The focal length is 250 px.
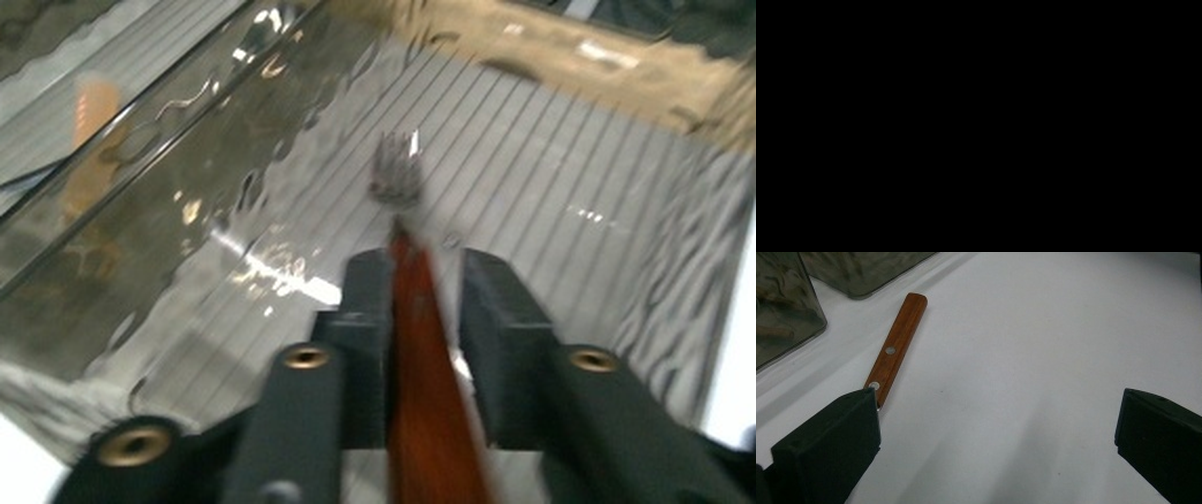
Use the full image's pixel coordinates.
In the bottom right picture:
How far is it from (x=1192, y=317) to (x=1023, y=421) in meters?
0.23

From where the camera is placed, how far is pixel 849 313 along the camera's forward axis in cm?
18.2

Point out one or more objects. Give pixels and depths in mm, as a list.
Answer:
- wooden handle (898, 340): 160 mm

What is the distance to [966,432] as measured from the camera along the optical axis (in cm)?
13.9

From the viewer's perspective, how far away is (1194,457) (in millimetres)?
61

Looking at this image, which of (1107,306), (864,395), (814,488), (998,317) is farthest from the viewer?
(1107,306)

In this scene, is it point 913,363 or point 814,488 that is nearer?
point 814,488

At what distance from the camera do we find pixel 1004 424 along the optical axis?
0.14 meters

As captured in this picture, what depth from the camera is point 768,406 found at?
0.430 ft

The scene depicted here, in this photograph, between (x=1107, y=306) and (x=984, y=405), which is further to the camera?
(x=1107, y=306)

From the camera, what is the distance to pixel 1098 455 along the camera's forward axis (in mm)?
143

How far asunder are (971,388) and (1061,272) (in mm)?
186

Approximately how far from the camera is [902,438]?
0.13 m

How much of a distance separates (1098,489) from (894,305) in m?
0.18

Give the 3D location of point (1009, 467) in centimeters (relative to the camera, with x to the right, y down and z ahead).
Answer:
(1.6, 4.7, 13.0)

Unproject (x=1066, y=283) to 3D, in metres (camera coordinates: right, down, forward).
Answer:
(0.088, -0.095, 0.254)

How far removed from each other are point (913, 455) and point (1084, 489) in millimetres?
90

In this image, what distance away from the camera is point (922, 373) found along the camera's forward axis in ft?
0.52
